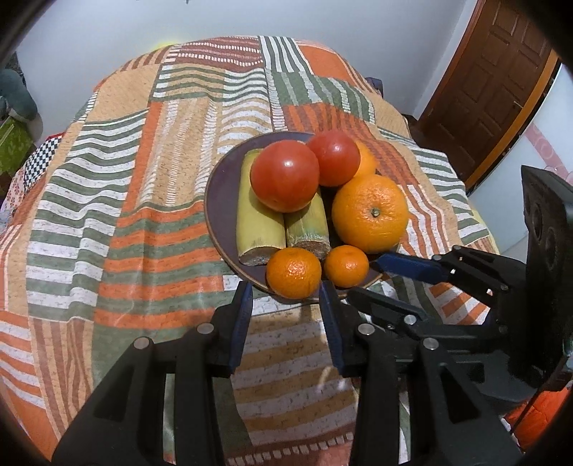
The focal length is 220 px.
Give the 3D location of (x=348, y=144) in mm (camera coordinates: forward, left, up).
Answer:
(158, -47, 67)

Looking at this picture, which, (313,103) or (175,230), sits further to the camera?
(313,103)

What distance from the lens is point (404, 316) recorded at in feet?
0.339

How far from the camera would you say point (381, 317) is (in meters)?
0.115

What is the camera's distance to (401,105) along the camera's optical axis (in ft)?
5.232

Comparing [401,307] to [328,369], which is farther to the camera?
[328,369]

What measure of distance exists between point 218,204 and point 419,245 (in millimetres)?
210

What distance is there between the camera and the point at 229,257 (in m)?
0.163

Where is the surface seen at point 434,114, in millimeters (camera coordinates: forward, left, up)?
(1500, -1365, 1088)

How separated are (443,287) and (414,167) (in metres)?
0.188

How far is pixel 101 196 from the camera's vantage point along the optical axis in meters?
0.175

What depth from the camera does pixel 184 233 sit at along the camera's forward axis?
0.590 feet

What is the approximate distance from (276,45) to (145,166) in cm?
43.6

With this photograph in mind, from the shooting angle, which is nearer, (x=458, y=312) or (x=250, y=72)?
(x=458, y=312)

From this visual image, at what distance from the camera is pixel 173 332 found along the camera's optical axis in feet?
0.448

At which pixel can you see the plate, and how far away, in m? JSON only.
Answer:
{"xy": [218, 200], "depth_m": 0.187}

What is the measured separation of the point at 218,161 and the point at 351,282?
16.8 centimetres

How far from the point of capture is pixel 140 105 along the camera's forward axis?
23.7 centimetres
